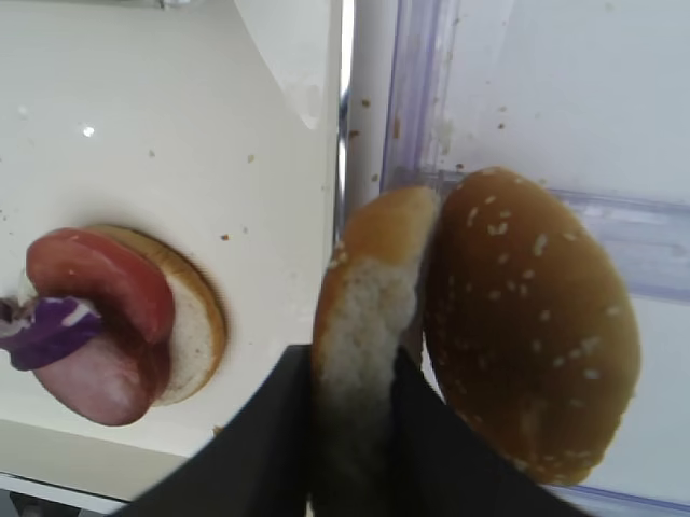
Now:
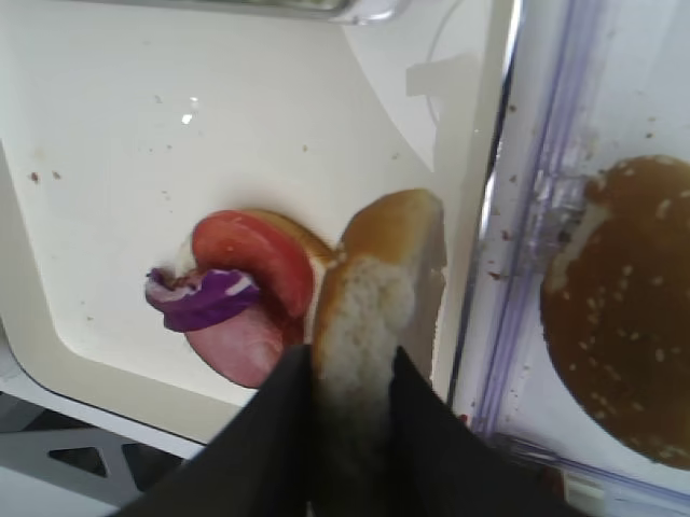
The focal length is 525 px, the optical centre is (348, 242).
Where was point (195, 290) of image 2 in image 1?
[30, 322]
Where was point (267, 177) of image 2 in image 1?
[113, 187]
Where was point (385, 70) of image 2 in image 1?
[226, 64]
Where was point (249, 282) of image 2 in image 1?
[88, 310]
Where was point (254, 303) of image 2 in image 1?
[100, 332]
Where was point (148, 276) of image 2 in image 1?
out of view
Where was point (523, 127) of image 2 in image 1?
[377, 122]
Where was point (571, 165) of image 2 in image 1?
[429, 160]
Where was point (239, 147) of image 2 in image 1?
[77, 155]
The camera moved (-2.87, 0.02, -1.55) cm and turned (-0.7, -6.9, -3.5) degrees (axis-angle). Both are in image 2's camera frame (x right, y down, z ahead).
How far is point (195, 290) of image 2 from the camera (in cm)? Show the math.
In image 1: (30, 322)
Lens distortion: small
Without the rotation = (30, 322) rotated by (0.7, 6.9, 3.5) degrees = (108, 294)
Disparity in x = 108 - 195 = -87 px
Pixels from centre = 108 - 348 = -240 px
Depth = (focal length * move right - pixels from centre * move ahead) / disparity = (525 * (-2.87) - (-240) * (-1.55)) / (-87) = (-1506.75 - 372) / (-87) = -1878.75 / (-87) = 21.6 cm
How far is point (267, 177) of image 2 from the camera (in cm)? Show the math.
In image 1: (113, 187)
Lens distortion: small
Without the rotation = (113, 187) rotated by (0.7, 6.9, 3.5) degrees = (189, 171)
Disparity in x = 189 - 267 = -78 px
Pixels from centre = 189 - 348 = -159 px
Depth = (focal length * move right - pixels from centre * move ahead) / disparity = (525 * (-2.87) - (-159) * (-1.55)) / (-78) = (-1506.75 - 246.45) / (-78) = -1753.2 / (-78) = 22.5 cm
